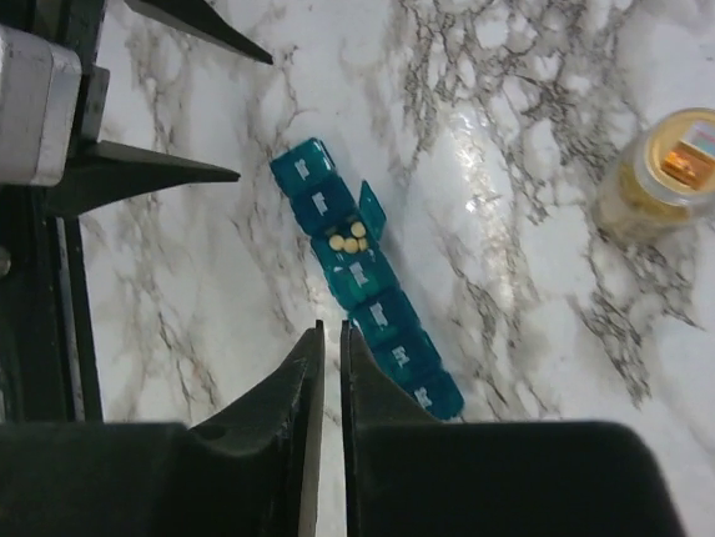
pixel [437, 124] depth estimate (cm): 33.7
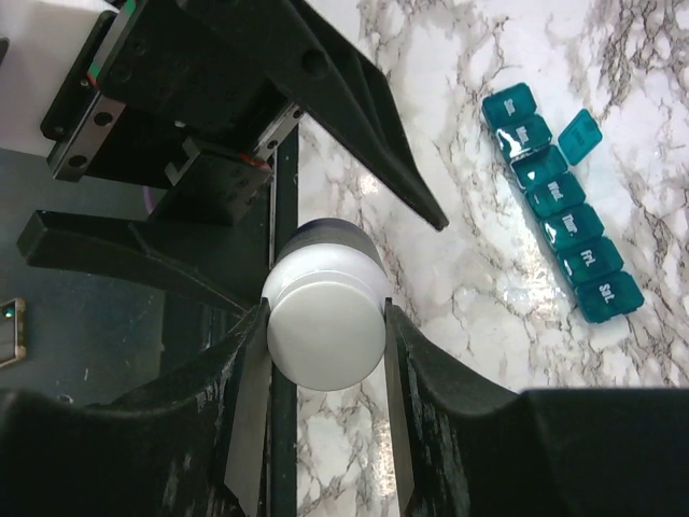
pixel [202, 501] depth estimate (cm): 7.0
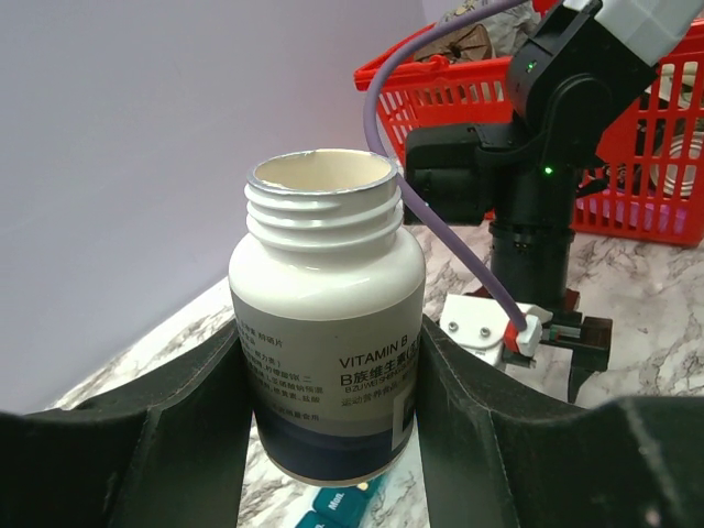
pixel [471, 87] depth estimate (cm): 50.5
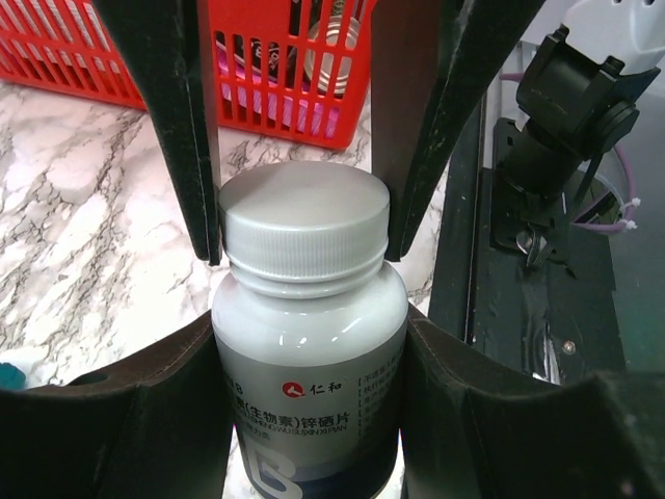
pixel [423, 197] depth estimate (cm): 9.0
